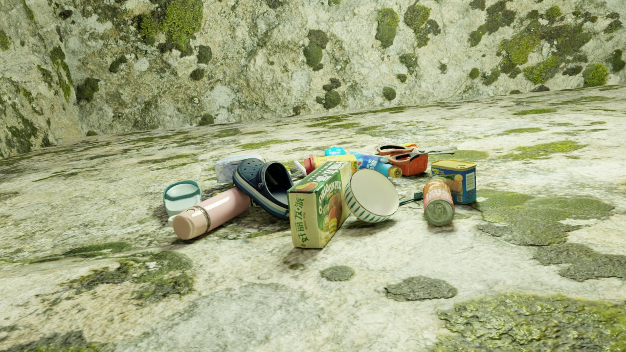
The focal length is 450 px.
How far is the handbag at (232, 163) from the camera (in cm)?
129.4
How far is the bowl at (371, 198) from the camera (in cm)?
93.3
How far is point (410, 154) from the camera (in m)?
1.198
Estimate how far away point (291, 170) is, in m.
1.255
